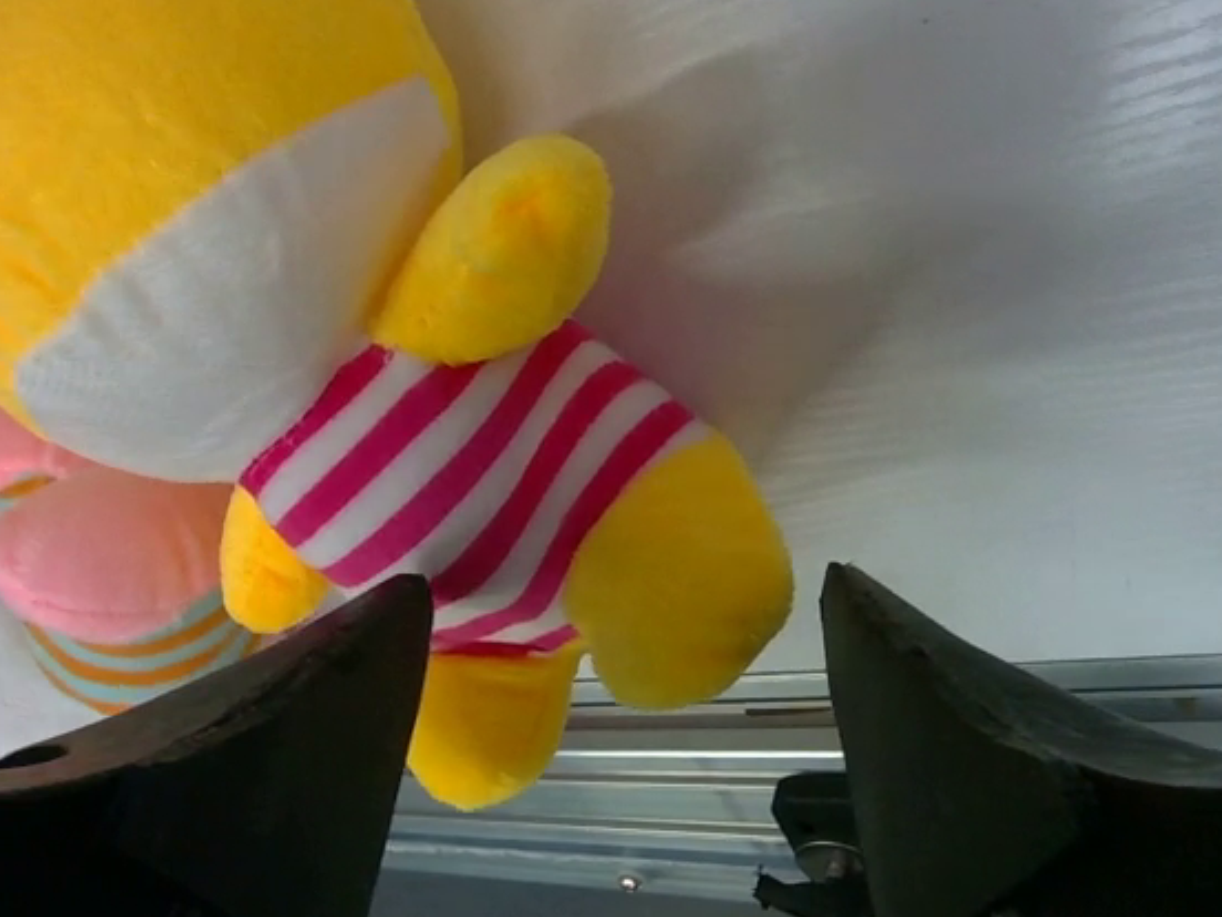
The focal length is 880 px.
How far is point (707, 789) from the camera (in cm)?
30.6
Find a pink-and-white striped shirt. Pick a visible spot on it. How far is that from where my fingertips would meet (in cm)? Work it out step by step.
Where the fingertips would meet: pixel (624, 586), depth: about 14.9 cm
Pink-and-white striped shirt: pixel (465, 477), depth: about 14.5 cm
Forward = object depth - fingertip depth = 14.5 - 14.9 = -0.4 cm
Right of the fingertips: about -2.6 cm
Down from the fingertips: about -1.9 cm
Straight-line distance = sqrt(forward^2 + right^2 + down^2) = sqrt((-0.4)^2 + (-2.6)^2 + (-1.9)^2) = 3.2 cm
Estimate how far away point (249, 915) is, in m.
0.081
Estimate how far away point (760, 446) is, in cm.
20.3
